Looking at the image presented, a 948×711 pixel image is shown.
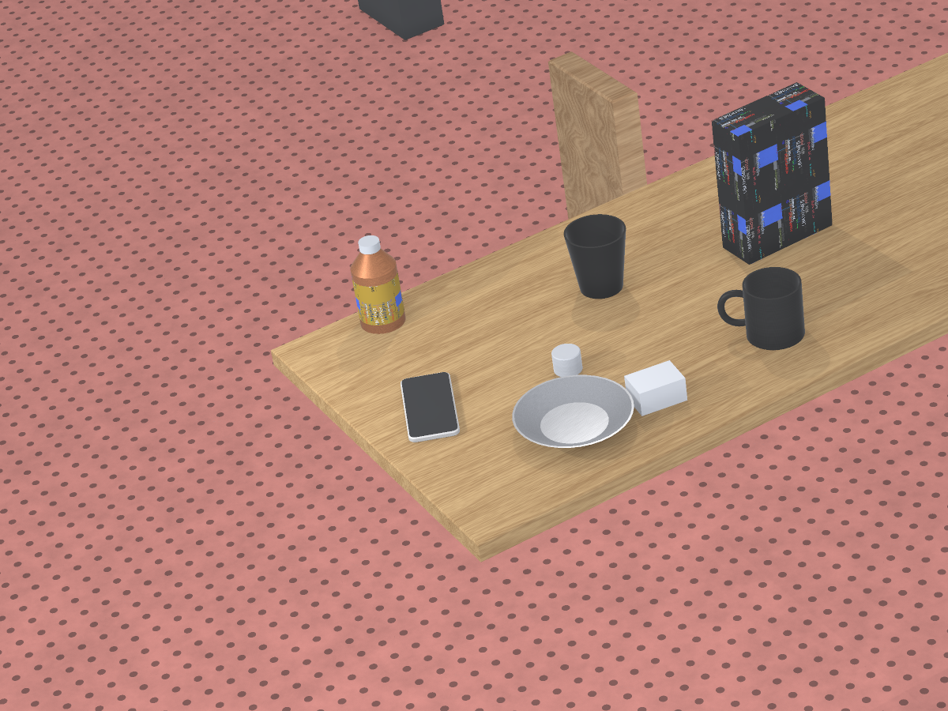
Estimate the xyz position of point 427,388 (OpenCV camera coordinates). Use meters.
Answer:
(-0.064, 0.045, 3.555)

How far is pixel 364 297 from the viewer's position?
366.5cm

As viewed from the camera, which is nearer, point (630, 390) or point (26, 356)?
point (630, 390)

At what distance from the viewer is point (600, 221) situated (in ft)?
12.154

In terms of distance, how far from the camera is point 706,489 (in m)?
4.811

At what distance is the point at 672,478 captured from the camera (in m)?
4.852

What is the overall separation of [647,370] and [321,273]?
2216 millimetres

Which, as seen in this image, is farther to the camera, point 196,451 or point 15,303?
point 15,303

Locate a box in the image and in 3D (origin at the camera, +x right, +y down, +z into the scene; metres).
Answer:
(773,172), at (0.425, -0.260, 3.663)

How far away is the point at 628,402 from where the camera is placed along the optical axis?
11.299ft

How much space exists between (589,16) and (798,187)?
2801 mm

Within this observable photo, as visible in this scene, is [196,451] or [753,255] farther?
[196,451]

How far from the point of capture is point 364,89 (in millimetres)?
6270

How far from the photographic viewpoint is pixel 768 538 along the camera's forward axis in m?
4.671

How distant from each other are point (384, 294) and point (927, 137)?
2.968 ft

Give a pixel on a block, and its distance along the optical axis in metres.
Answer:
[656, 388], 3.437 metres

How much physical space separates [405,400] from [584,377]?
0.249 m

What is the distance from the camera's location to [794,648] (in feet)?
14.496

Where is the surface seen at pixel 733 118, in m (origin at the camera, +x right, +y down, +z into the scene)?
(0.367, -0.336, 3.639)
